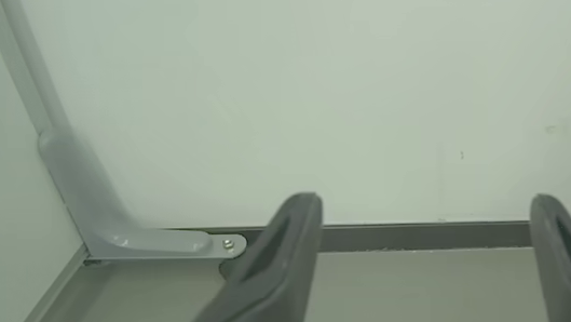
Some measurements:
[request] Point (x=48, y=123) farther than point (x=452, y=85) by?
[reply] ~104 millimetres
[request] Along the viewing direction, how far away is point (x=44, y=34)?
[reply] ~692 millimetres
[request] What is the distance between point (x=559, y=19) and point (x=452, y=85), measured point to point?
[reply] ~145 millimetres
[request] How far is point (x=562, y=145) from me, looking through this camera?
[reply] ~641 millimetres
[request] Along the viewing direction, how far away is point (x=297, y=37)?
[reply] ~633 millimetres
